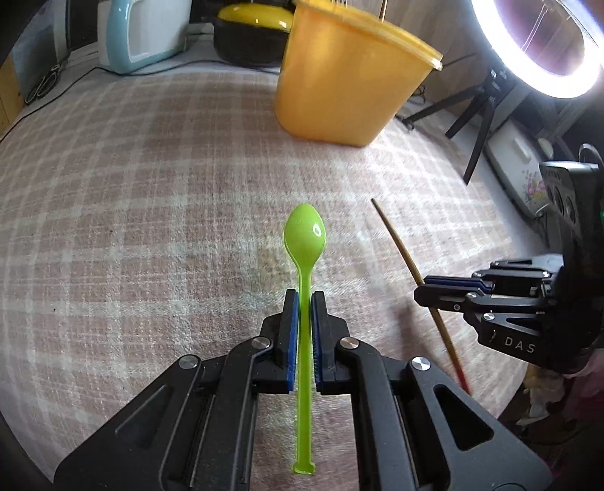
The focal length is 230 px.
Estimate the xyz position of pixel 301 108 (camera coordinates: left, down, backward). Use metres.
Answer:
(0.001, -0.119, -0.191)

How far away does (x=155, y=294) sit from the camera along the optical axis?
0.402 feet

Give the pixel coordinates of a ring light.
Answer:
[536,49]

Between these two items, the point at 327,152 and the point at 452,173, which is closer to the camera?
the point at 327,152

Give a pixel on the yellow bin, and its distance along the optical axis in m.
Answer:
(339, 83), 0.162 m

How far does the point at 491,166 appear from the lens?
443 millimetres

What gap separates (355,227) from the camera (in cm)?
19.4

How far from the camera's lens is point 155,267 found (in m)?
0.13

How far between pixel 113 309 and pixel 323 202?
0.595 ft

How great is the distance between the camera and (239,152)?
0.19 m

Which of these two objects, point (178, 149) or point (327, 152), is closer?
point (178, 149)

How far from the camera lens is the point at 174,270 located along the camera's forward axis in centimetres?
13.3

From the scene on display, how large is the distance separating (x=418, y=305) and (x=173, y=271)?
7.60 inches

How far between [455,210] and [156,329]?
34.4 cm

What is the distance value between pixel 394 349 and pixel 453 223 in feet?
0.60

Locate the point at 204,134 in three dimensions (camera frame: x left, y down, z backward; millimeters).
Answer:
(92, -98, -190)

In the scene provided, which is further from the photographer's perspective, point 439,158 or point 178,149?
point 439,158

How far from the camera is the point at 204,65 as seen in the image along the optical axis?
0.823ft

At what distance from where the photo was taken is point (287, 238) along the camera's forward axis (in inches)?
5.21
